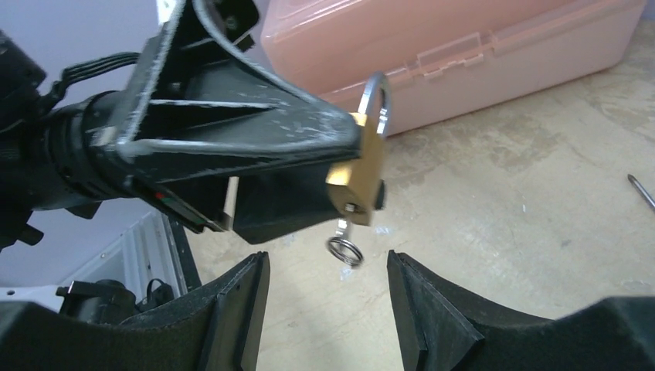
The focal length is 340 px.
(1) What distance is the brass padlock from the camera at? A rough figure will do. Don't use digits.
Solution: Twelve centimetres
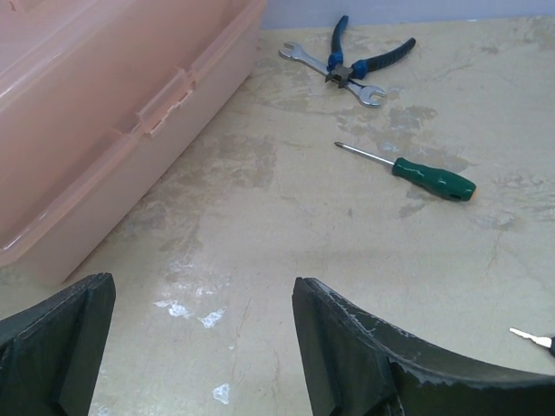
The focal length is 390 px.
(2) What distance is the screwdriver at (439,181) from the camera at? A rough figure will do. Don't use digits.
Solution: Forty-two centimetres
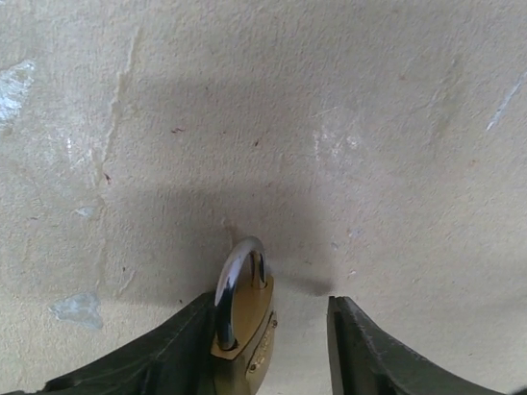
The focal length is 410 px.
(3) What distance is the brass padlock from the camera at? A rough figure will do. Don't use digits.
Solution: Thirteen centimetres
